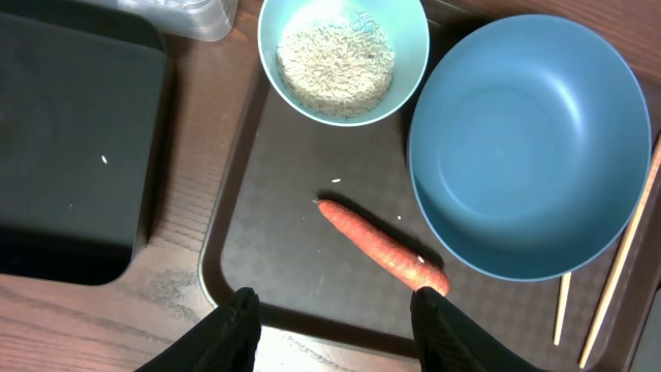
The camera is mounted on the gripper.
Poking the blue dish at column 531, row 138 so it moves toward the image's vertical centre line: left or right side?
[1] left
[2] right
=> [2] right
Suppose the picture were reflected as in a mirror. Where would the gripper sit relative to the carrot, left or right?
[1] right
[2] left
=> [1] right
